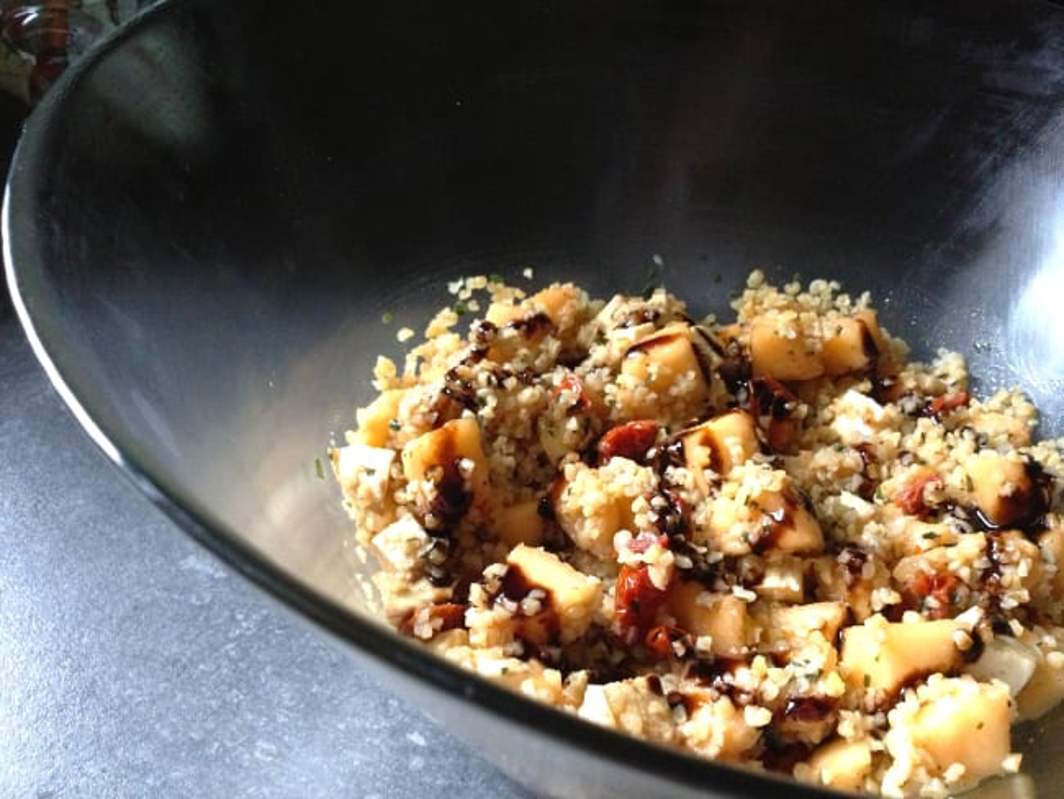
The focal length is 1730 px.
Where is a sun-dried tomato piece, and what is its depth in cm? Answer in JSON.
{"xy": [635, 601], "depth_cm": 39.5}
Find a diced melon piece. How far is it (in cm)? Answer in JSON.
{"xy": [897, 652], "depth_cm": 38.3}
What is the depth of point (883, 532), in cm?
41.6
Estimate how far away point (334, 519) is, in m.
0.42
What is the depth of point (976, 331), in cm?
48.3
